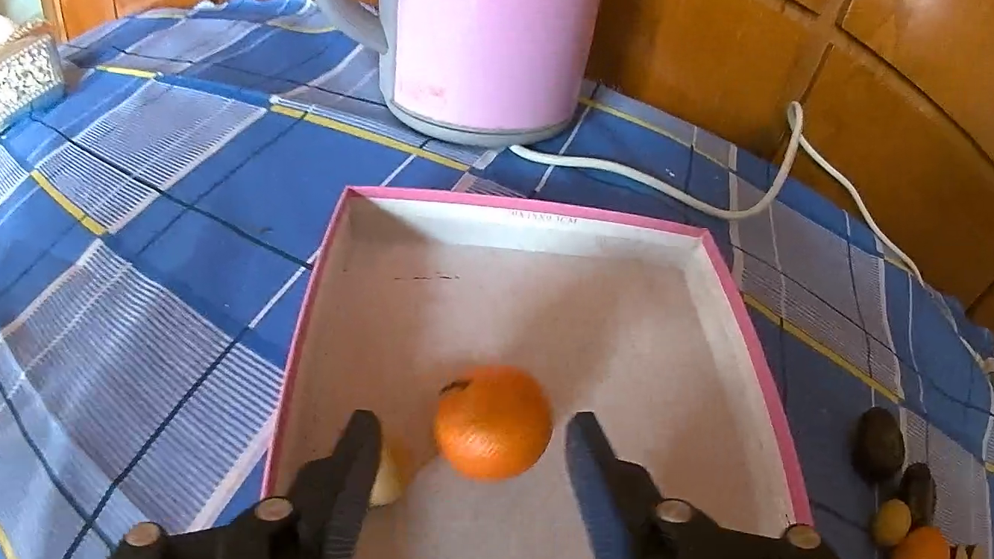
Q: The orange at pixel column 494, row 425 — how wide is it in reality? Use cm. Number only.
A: 3.7
